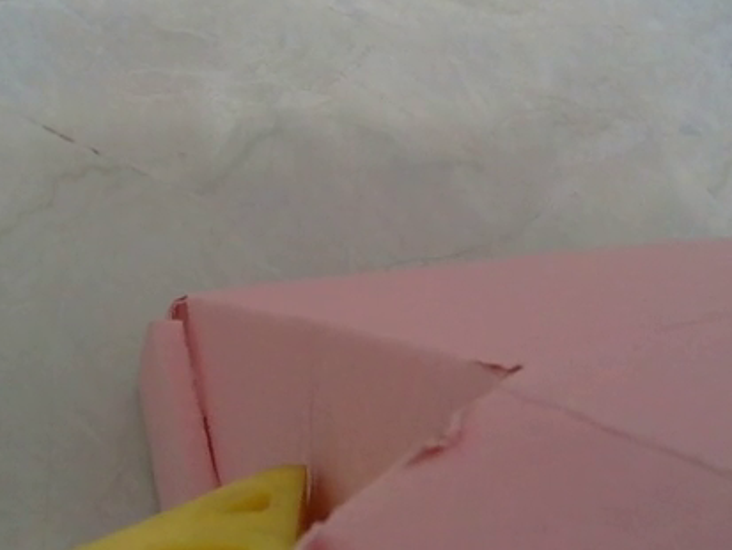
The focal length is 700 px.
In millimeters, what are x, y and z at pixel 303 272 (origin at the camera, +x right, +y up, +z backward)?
(-19, 1, -207)

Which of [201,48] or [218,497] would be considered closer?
[218,497]

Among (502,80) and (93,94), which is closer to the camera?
(93,94)

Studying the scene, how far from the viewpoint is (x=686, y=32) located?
37.0cm

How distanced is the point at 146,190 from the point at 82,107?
0.03m

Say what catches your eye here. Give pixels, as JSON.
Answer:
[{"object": "paper box", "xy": [624, 403]}]

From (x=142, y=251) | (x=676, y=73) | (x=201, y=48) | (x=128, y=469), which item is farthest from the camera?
(x=676, y=73)

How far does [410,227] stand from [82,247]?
0.10m

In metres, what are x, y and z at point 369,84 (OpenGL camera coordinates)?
(0.001, 0.070, -0.253)

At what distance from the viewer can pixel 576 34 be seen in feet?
1.07

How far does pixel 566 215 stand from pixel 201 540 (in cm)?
22.1

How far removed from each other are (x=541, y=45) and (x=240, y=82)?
5.92 inches

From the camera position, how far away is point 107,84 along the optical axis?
0.21 metres

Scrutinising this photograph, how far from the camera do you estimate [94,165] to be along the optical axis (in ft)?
0.63

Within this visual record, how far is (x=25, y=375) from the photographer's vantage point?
6.37 inches

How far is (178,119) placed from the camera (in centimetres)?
21.2

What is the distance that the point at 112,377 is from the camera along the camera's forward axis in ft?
0.56

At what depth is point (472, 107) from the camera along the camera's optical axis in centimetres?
27.2
